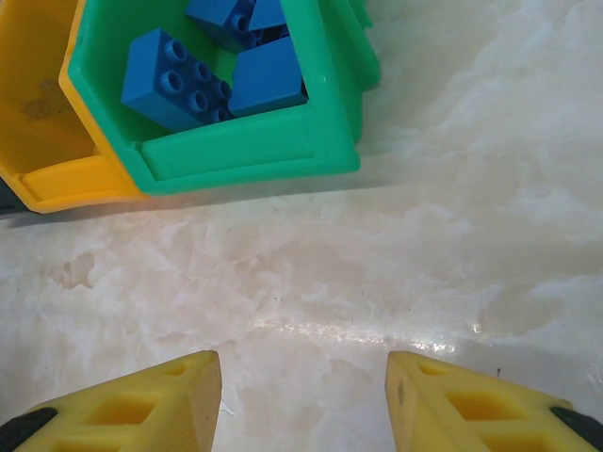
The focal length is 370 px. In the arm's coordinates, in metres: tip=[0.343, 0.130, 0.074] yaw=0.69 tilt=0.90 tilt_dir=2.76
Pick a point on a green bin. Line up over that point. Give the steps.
Green bin: at (245, 151)
Where the gripper would land: (387, 362)
Error right in the image ≈ -0.041 m
Error up in the image ≈ 0.084 m
Image right, in the arm's axes = (cos(yaw), sin(yaw)) = (cos(0.69), sin(0.69)) = (0.771, 0.637)
Image up, in the arm's axes = (-sin(yaw), cos(yaw)) = (-0.637, 0.771)
Move = error right * image right + error up * image up = -0.041 * (0.771, 0.637) + 0.084 * (-0.637, 0.771) = (-0.085, 0.039) m
Target = tip + move = (0.343, 0.130) + (-0.085, 0.039) = (0.258, 0.169) m
Length of the move = sqrt((-0.085)^2 + 0.039^2) = 0.094 m
Lined up before the move (within 0.02 m)? 0.094 >= 0.02, so no
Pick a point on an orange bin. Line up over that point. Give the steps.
Orange bin: at (38, 132)
Where the gripper would land: (387, 362)
Error right in the image ≈ -0.218 m
Error up in the image ≈ 0.149 m
Image right, in the arm's axes = (cos(yaw), sin(yaw)) = (cos(0.69), sin(0.69)) = (0.771, 0.637)
Image up, in the arm's axes = (-sin(yaw), cos(yaw)) = (-0.637, 0.771)
Move = error right * image right + error up * image up = -0.218 * (0.771, 0.637) + 0.149 * (-0.637, 0.771) = (-0.263, -0.024) m
Target = tip + move = (0.343, 0.130) + (-0.263, -0.024) = (0.080, 0.106) m
Length of the move = sqrt((-0.263)^2 + (-0.024)^2) = 0.264 m
Lined up before the move (within 0.02 m)? 0.264 >= 0.02, so no
